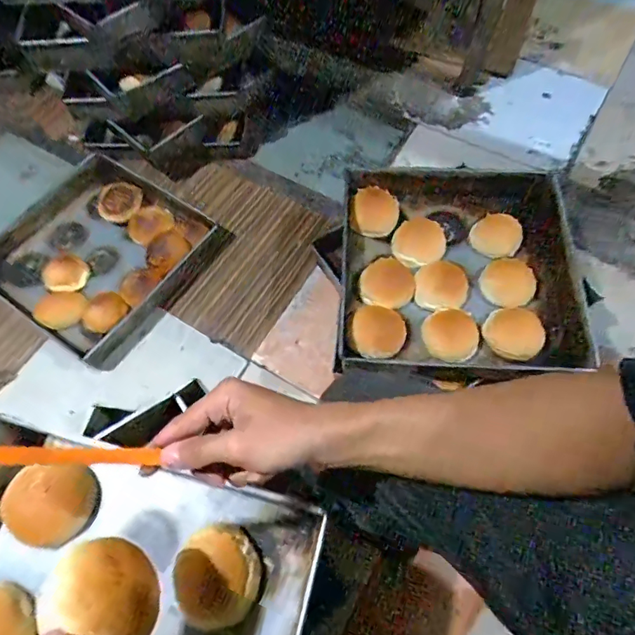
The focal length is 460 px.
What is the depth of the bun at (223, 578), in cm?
51.1
